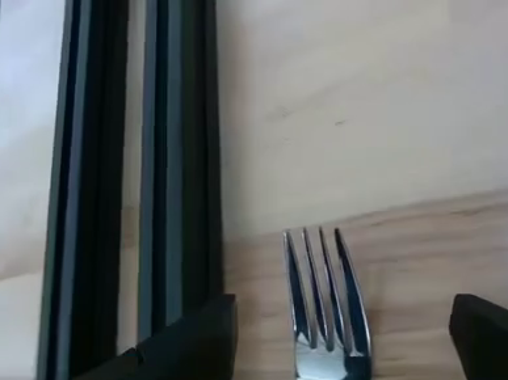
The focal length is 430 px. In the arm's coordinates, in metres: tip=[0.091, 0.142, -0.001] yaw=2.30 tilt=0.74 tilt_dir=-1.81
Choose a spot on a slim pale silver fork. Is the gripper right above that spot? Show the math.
Slim pale silver fork: pixel (323, 346)
Spot straight below the gripper: (362, 316)
Error right in the image ≈ -0.013 m
Error up in the image ≈ -0.009 m
Image right, in the arm's axes = (cos(yaw), sin(yaw)) = (cos(2.30), sin(2.30)) = (-0.666, 0.746)
Image up, in the arm's axes = (-sin(yaw), cos(yaw)) = (-0.746, -0.666)
Move = error right · image right + error up · image up = -0.013 · (-0.666, 0.746) + (-0.009) · (-0.746, -0.666) = (0.015, -0.004) m
New position = tip + move = (0.091, 0.142) + (0.015, -0.004) = (0.106, 0.138) m
Distance to move = √(0.015² + (-0.004)²) = 0.016 m
Lined up (within 0.02 m)? 0.016 < 0.02, so yes
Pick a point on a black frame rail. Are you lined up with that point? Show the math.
Black frame rail: pixel (147, 197)
Spot straight below the gripper: (362, 316)
Error right in the image ≈ -0.072 m
Error up in the image ≈ 0.042 m
Image right, in the arm's axes = (cos(yaw), sin(yaw)) = (cos(2.30), sin(2.30)) = (-0.666, 0.746)
Image up, in the arm's axes = (-sin(yaw), cos(yaw)) = (-0.746, -0.666)
Move = error right · image right + error up · image up = -0.072 · (-0.666, 0.746) + 0.042 · (-0.746, -0.666) = (0.017, -0.082) m
New position = tip + move = (0.091, 0.142) + (0.017, -0.082) = (0.108, 0.060) m
Distance to move = √(0.017² + (-0.082)²) = 0.084 m
Lined up (within 0.02 m)? 0.084 ≥ 0.02, so no
